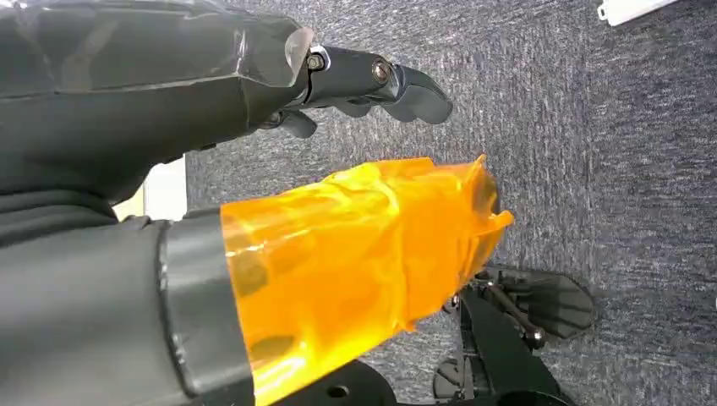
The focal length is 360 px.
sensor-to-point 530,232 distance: 472 millimetres
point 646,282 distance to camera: 405 millimetres
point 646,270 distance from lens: 404 millimetres
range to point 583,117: 431 millimetres
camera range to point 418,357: 583 millimetres
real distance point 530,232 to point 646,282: 132 millimetres
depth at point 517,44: 468 millimetres
